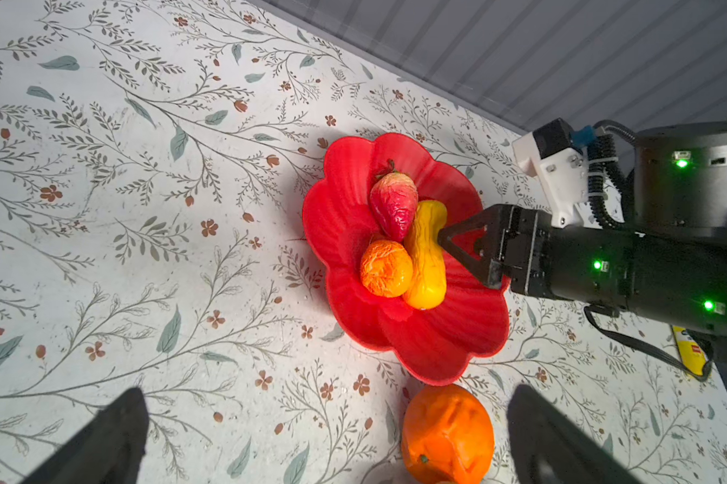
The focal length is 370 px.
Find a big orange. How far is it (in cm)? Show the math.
Position in the image: (447, 424)
Edges: (403, 430), (494, 442)
Span in pixels = √((494 − 403)² + (442 − 430)²) = 92 px
Actual span ≈ 7.1 cm
Depth = focal length × actual span ÷ span in pixels = 370 × 7.1 ÷ 92 = 28.6 cm
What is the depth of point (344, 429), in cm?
31.4
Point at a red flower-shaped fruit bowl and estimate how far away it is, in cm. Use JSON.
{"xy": [436, 339], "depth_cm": 36.7}
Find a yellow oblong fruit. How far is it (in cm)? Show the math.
Position in the image: (425, 294)
Edges: (424, 309), (427, 200)
Span in pixels = √((427 − 424)² + (309 − 200)²) = 109 px
Actual span ≈ 11.3 cm
Depth = focal length × actual span ÷ span in pixels = 370 × 11.3 ÷ 109 = 38.4 cm
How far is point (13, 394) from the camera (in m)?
0.239
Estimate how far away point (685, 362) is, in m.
0.550
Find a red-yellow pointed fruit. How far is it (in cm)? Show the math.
Position in the image: (393, 194)
Edges: (368, 200), (416, 210)
Span in pixels = √((416 − 368)² + (210 − 200)²) = 49 px
Actual span ≈ 5.3 cm
Depth = focal length × actual span ÷ span in pixels = 370 × 5.3 ÷ 49 = 40.0 cm
